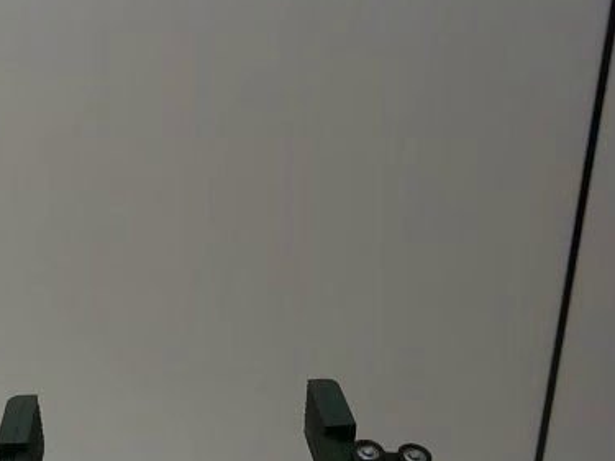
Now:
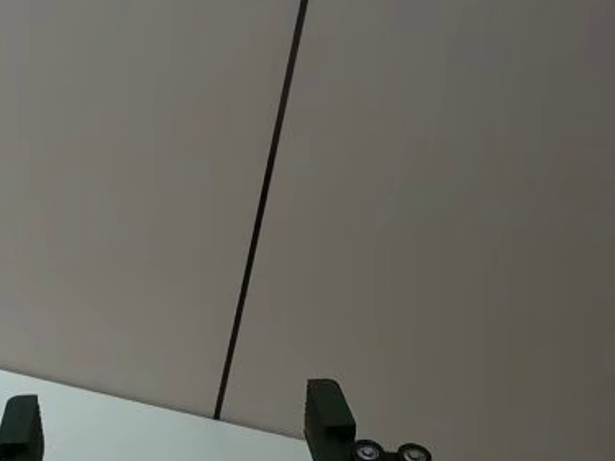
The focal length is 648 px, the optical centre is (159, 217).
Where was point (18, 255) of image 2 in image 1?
[259, 433]
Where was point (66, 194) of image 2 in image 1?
[319, 355]
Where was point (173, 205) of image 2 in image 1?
[465, 359]
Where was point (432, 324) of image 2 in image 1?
out of view
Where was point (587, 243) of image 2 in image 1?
out of view
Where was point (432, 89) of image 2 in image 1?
out of view
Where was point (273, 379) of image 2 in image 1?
out of view
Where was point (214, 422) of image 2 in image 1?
out of view
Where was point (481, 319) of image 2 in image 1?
out of view
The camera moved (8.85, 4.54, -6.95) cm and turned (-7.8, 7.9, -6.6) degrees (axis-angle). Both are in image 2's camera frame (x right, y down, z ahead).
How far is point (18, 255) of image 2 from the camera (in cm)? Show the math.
In image 1: (259, 433)
Lens distortion: small
Corrected for the turn = (259, 433) rotated by (7.8, -7.9, 6.6) degrees = (148, 342)
Disparity in x = 148 - 18 = 130 px
Pixels from centre = 148 - 159 = -11 px
Depth = (focal length * move right - pixels from centre * move ahead) / disparity = (648 * 8.85 - (-11) * (-6.95)) / 130 = (5734.8 - 76.45) / 130 = 5658.35 / 130 = 43.5 cm
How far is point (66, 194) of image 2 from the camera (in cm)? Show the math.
In image 1: (319, 355)
Lens distortion: small
Corrected for the turn = (319, 355) rotated by (7.8, -7.9, 6.6) degrees = (213, 274)
Disparity in x = 213 - 66 = 147 px
Pixels from centre = 213 - 159 = 54 px
Depth = (focal length * move right - pixels from centre * move ahead) / disparity = (648 * 8.85 - 54 * (-6.95)) / 147 = (5734.8 - (-375.3)) / 147 = 6110.1 / 147 = 41.6 cm
